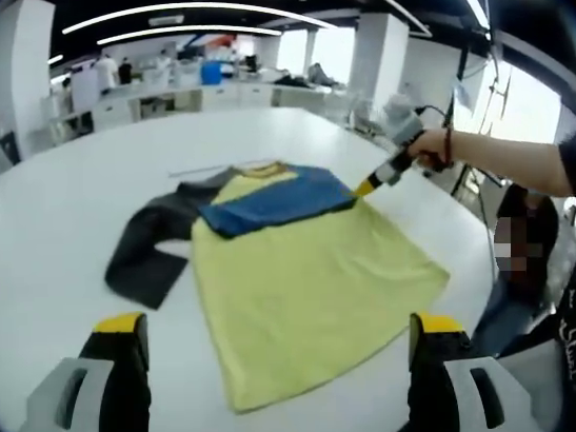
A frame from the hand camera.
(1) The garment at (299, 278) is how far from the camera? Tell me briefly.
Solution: I'd say 276 millimeters.
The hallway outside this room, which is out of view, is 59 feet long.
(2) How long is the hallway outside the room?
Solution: 59 feet
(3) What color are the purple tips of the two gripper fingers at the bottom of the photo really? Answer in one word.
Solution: Yellow
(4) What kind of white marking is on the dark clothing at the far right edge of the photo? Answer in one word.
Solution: Lettering
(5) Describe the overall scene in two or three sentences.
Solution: A multicolored long-sleeved garment lies on a big white table in a bright indoor workspace, with one sleeve spread out to the side. An arm reaches in from the right holding a handheld tool against the garment. Cluttered counters, pillars and windows are visible in the background.
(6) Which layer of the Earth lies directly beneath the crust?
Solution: The mantle
